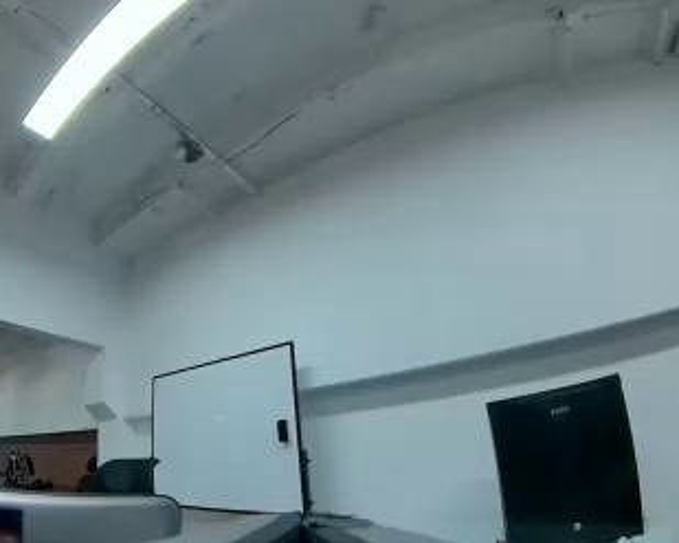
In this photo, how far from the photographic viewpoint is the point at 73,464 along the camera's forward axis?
2.504 m

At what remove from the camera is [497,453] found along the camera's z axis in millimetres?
854

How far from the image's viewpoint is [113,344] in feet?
8.391

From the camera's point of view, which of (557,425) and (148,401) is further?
(148,401)

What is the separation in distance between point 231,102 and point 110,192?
1389 mm

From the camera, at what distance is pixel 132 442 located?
214.7 centimetres

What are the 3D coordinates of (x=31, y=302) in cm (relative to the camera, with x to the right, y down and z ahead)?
(-246.5, 12.1, 204.3)

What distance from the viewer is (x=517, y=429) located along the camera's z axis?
85.4 centimetres

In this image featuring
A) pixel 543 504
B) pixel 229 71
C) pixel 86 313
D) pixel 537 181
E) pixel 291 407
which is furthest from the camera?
pixel 86 313

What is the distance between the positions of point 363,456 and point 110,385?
2.262m

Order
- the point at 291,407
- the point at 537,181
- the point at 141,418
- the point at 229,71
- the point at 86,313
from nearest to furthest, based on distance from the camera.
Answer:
the point at 291,407 < the point at 537,181 < the point at 229,71 < the point at 141,418 < the point at 86,313

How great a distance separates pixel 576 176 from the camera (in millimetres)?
1606

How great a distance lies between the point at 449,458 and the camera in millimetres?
1420

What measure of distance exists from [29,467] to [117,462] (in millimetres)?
3172

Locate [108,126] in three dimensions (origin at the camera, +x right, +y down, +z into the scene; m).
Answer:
(-1.577, -1.109, 2.027)

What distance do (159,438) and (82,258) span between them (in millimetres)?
1911

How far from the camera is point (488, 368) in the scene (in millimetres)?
1537

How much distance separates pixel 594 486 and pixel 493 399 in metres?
0.772

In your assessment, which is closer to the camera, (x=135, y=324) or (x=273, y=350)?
(x=273, y=350)

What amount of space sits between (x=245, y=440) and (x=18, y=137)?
9.251 ft

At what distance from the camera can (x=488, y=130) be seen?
1.935 meters

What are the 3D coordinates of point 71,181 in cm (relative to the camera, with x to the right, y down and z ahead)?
(-221.2, -87.8, 233.5)
